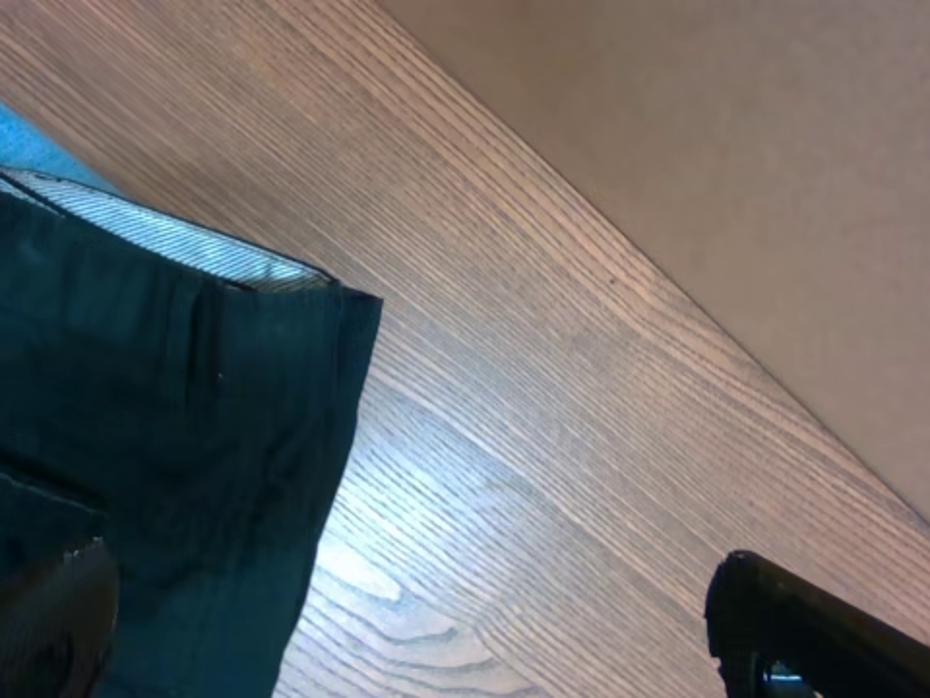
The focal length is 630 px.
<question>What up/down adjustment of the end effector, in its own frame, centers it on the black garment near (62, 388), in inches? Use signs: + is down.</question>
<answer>1.8</answer>
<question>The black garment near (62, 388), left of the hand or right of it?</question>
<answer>left</answer>
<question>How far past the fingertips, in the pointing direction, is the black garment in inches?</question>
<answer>5.4</answer>
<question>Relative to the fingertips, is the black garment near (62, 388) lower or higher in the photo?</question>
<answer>higher</answer>
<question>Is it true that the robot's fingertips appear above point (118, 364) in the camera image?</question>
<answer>no</answer>
